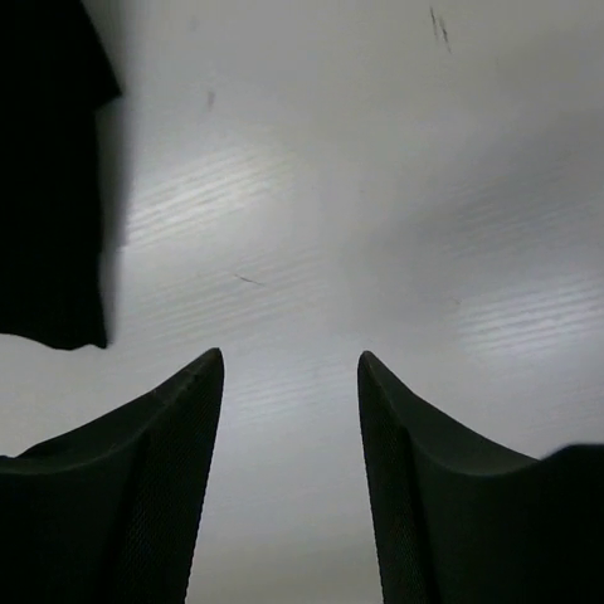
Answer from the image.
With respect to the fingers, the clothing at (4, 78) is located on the left.
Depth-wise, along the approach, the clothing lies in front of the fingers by 17.1 centimetres.
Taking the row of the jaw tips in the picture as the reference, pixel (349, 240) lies above it.
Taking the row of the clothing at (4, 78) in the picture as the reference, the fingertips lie below it.
